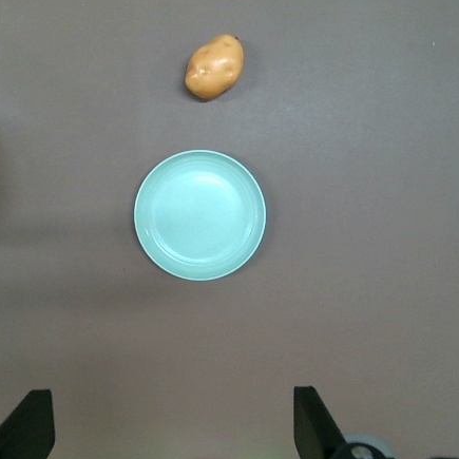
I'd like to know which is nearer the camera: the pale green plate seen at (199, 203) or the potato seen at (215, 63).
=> The potato.
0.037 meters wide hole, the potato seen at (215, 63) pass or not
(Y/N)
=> N.
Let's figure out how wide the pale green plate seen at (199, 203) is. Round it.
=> 8 inches.
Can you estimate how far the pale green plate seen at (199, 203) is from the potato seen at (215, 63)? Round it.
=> 8 inches.
